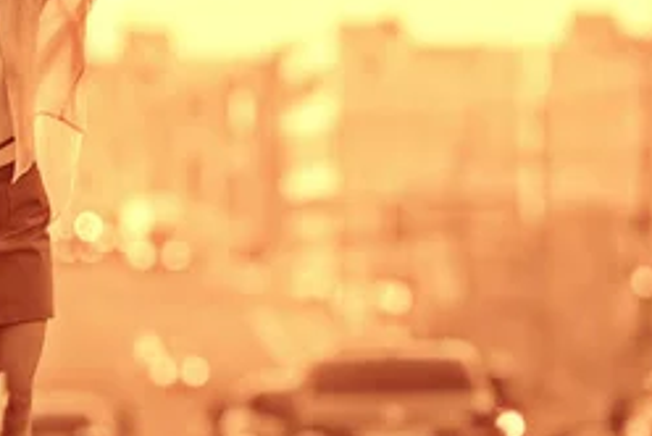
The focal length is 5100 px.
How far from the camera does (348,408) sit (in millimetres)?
39069

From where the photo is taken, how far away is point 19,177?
12.5m

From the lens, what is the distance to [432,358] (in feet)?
131

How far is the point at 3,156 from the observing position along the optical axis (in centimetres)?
1259

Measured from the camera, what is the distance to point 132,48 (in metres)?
48.0

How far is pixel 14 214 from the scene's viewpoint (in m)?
12.5

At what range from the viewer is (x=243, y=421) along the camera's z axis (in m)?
52.1

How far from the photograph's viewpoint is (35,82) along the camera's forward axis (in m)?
12.7
